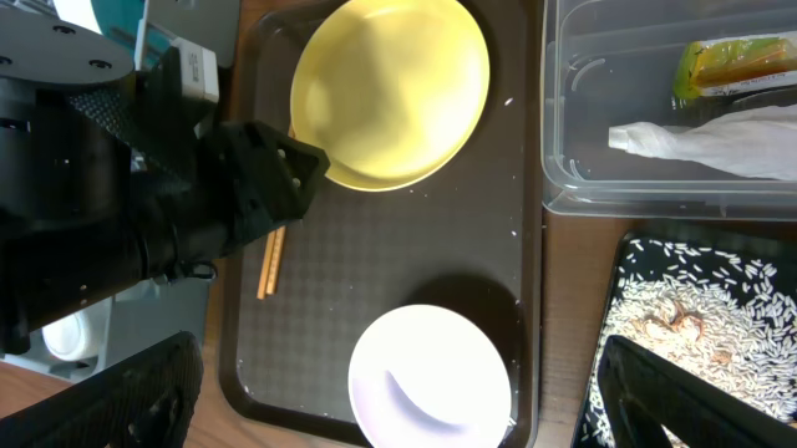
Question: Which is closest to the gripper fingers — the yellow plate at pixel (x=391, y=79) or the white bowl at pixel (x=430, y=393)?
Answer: Should be the white bowl.

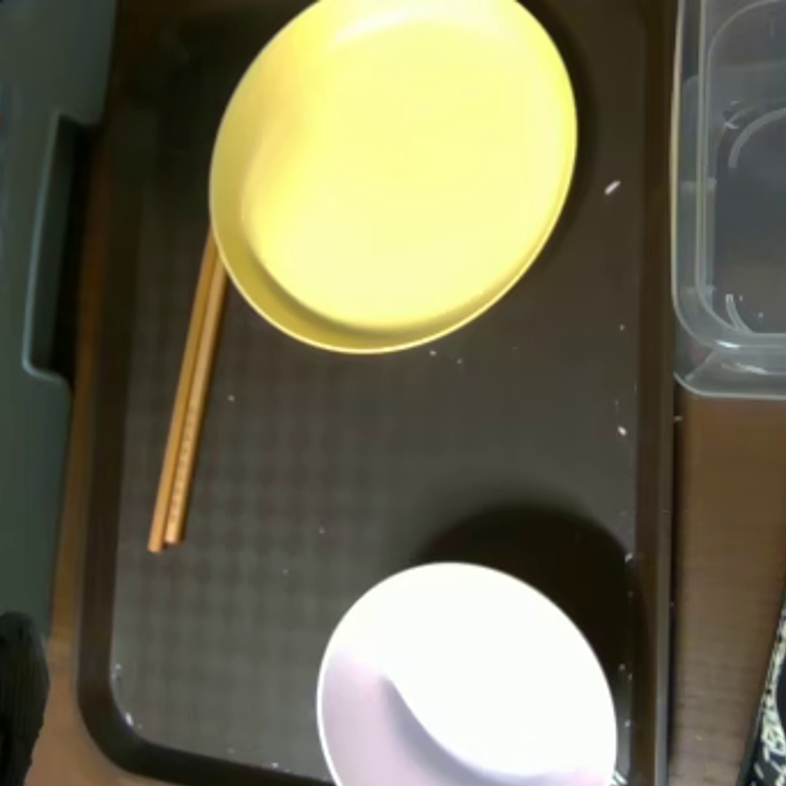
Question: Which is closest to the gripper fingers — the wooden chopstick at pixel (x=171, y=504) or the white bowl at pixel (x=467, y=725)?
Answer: Should be the white bowl.

